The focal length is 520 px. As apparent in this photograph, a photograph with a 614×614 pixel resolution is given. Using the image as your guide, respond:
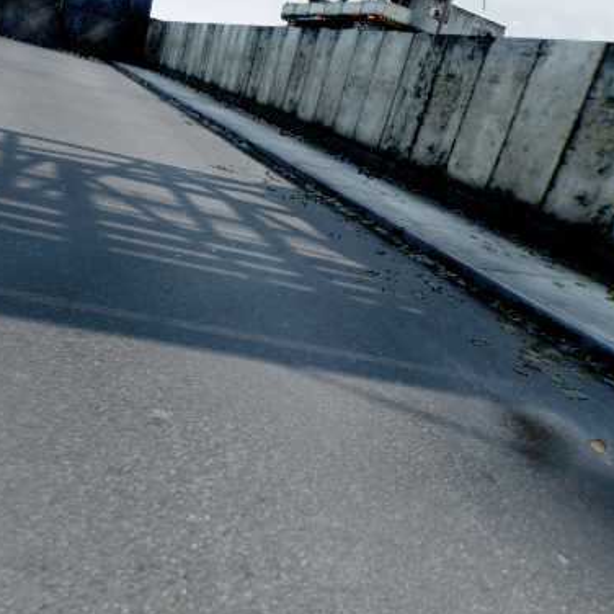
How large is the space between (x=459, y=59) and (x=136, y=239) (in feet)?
29.4

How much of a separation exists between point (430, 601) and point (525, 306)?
4358 millimetres

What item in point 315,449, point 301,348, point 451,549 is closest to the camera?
point 451,549

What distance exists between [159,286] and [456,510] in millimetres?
2493

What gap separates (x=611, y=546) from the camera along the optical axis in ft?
9.59

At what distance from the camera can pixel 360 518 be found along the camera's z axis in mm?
2518

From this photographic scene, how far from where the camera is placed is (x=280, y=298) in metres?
4.50

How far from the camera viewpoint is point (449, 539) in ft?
8.49

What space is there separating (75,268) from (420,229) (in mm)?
5425

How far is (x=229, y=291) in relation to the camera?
170 inches

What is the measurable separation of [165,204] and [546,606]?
5.09 m

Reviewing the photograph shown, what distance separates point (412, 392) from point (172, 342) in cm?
164

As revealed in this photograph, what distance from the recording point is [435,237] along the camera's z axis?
7674 mm

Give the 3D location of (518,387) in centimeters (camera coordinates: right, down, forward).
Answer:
(160, 58, 430)

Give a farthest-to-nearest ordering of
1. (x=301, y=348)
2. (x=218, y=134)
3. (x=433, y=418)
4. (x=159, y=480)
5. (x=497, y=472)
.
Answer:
(x=218, y=134) > (x=301, y=348) > (x=433, y=418) > (x=497, y=472) > (x=159, y=480)

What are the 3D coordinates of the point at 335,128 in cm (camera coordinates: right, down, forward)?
(81, -521, 1460)

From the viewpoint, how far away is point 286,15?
3584cm

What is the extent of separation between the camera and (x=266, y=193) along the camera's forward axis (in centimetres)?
820

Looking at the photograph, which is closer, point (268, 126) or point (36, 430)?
point (36, 430)

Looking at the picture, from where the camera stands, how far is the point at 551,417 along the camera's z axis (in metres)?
4.01

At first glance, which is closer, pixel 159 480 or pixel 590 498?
pixel 159 480

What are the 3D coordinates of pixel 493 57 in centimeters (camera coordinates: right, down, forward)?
(366, -493, 998)

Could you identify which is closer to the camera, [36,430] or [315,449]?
[36,430]
